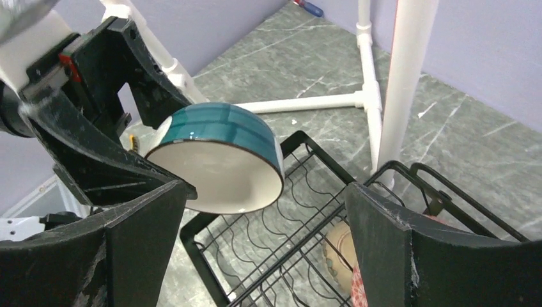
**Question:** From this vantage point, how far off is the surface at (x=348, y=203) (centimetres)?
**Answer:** around 14 centimeters

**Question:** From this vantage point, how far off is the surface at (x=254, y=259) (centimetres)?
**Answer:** around 49 centimeters

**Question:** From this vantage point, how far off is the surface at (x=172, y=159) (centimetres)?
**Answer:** around 21 centimeters

